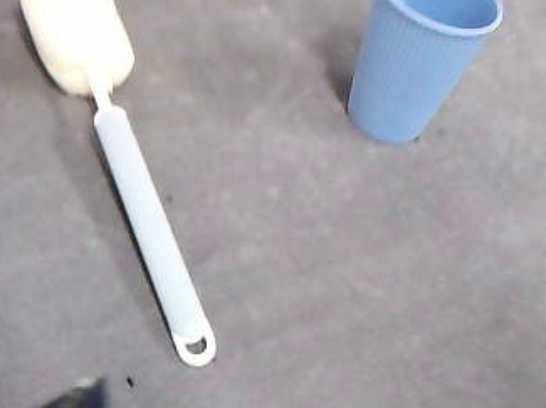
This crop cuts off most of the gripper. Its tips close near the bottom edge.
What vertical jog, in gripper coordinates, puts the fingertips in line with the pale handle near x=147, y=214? down 5.2cm
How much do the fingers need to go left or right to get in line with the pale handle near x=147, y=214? left 10.2cm
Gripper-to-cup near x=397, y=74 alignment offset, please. right 3.6cm; up 0.6cm
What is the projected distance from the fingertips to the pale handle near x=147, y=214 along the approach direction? 26.8cm
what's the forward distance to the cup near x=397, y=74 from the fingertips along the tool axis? 37.2cm
